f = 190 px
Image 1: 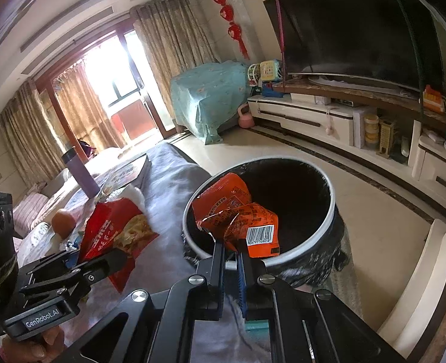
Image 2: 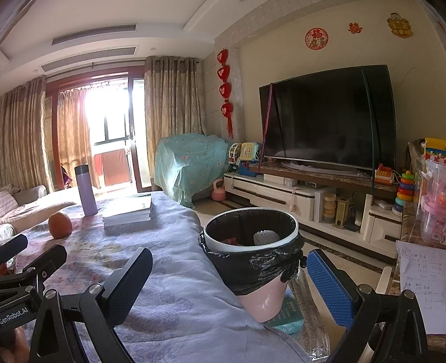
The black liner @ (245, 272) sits 30 cm from the camera.
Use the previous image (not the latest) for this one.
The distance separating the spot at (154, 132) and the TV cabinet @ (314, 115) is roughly 309 cm.
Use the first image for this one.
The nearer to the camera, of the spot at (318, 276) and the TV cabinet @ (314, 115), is the spot at (318, 276).
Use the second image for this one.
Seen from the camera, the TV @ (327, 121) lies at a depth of 116 cm.
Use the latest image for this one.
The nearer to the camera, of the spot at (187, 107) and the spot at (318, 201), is the spot at (318, 201).
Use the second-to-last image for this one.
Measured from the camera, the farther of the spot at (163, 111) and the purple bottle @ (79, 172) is the spot at (163, 111).
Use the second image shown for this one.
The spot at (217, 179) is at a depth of 215 cm.
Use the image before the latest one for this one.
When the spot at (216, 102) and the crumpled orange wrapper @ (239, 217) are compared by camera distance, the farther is the spot at (216, 102).
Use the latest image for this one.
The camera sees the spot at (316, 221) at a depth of 118 cm.
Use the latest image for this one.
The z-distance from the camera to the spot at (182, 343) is 15 cm.
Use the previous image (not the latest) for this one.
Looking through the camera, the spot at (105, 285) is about 22 cm away.
